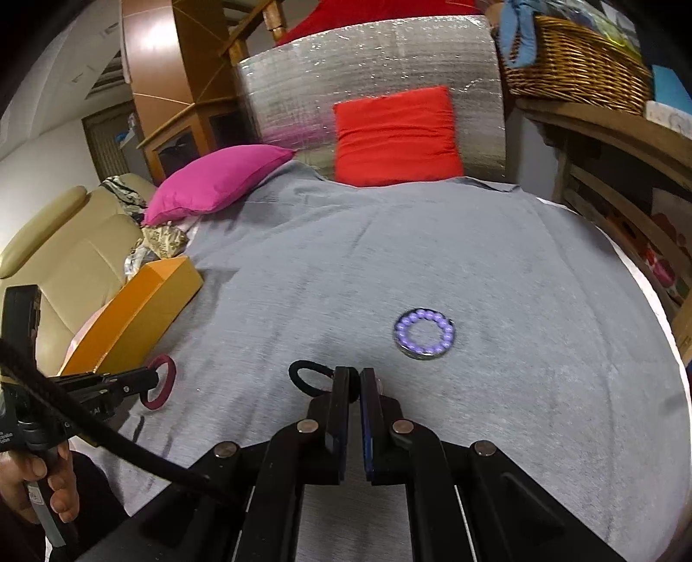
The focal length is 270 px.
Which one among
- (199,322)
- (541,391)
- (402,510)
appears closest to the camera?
(402,510)

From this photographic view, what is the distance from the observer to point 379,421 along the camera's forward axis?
0.257 feet

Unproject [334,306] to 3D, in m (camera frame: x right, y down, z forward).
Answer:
(-0.018, 0.002, 0.313)

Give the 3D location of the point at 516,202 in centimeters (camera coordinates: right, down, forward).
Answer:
(34.1, -20.9, 44.1)

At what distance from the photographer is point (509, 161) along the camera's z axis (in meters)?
0.760

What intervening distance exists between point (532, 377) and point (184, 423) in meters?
0.353

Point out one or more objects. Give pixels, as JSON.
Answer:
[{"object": "thin black hair tie", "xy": [301, 382]}, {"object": "purple bead bracelet", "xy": [425, 333]}]

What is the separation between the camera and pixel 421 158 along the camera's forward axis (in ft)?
2.215

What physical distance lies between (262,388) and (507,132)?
3.468 ft

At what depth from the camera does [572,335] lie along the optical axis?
208 millimetres

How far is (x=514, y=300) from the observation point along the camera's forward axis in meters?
0.263

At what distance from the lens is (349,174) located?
0.747 metres

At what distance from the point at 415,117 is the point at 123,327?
97.4 cm

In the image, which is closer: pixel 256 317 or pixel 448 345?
pixel 448 345

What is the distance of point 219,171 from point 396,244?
0.498 meters

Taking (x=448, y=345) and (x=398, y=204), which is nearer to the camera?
(x=448, y=345)

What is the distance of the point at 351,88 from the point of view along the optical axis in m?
0.719

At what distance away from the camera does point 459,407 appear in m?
0.194
